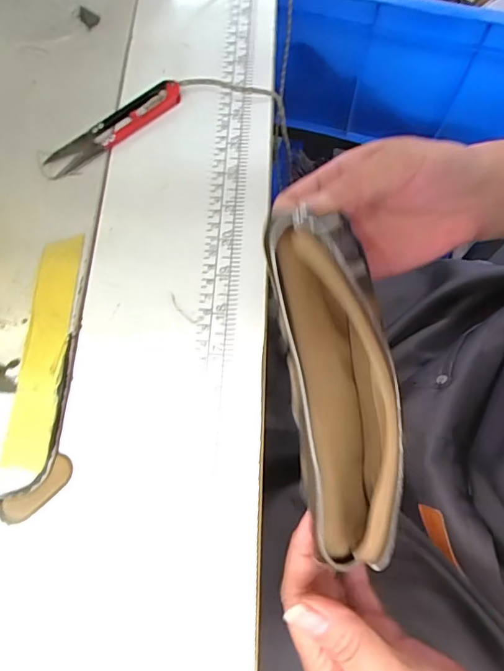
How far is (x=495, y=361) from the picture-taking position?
0.34 metres

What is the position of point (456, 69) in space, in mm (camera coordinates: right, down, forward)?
(225, -293, 484)

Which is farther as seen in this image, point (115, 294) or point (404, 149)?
point (115, 294)

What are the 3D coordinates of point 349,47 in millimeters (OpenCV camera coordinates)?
(112, -331, 506)

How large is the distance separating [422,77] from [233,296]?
41.7 cm

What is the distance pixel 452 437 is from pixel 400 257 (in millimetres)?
150

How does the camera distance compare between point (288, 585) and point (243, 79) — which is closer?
point (288, 585)

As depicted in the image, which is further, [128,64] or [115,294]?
[128,64]

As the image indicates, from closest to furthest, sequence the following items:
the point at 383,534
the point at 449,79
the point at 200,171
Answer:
1. the point at 383,534
2. the point at 200,171
3. the point at 449,79

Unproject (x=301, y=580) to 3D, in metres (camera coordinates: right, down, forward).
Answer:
(0.025, 0.124, 0.222)

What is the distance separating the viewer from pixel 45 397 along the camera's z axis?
0.25 metres

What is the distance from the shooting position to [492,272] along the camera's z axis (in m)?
0.40

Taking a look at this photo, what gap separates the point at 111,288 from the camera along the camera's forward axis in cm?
27.3

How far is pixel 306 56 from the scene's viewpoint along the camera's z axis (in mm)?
534

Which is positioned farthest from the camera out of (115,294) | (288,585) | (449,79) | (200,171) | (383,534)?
(449,79)

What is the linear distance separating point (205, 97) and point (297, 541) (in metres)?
0.30

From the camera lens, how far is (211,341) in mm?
260

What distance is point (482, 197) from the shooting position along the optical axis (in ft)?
0.82

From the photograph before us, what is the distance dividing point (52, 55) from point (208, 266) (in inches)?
8.64

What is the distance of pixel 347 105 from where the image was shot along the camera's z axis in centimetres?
58.1

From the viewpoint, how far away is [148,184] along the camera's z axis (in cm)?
29.2

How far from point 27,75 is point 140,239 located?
17.4 centimetres

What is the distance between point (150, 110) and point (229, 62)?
73 millimetres
